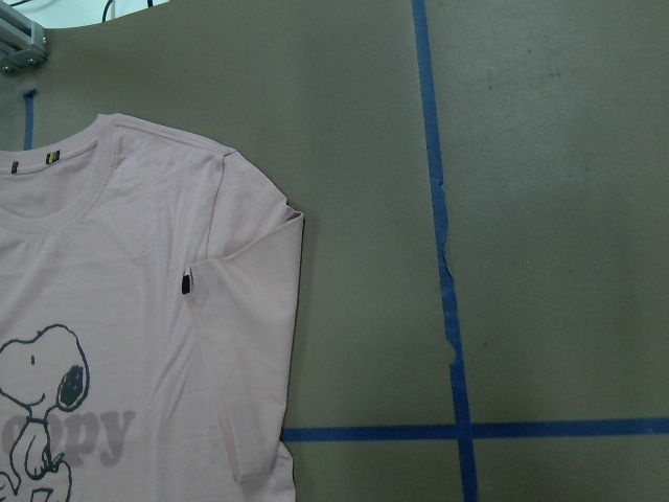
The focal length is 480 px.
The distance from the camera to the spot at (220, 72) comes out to 43.7 cm.
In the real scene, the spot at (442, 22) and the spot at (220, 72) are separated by 19.8 cm, point to point.
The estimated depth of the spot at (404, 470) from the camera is 33.6 cm.
